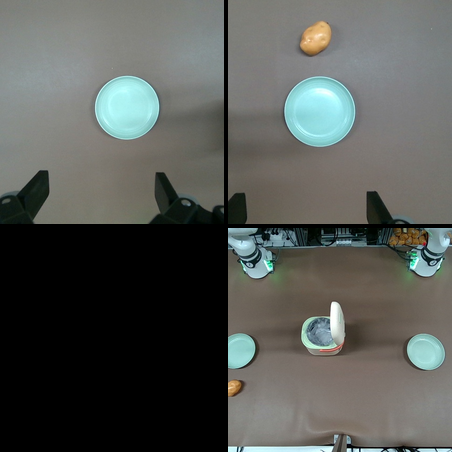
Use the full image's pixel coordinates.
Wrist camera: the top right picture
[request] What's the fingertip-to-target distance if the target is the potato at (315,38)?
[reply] 435 millimeters
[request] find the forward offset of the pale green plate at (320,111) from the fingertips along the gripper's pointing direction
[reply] 434 millimeters
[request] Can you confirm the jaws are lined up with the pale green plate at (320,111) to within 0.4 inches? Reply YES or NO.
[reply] NO
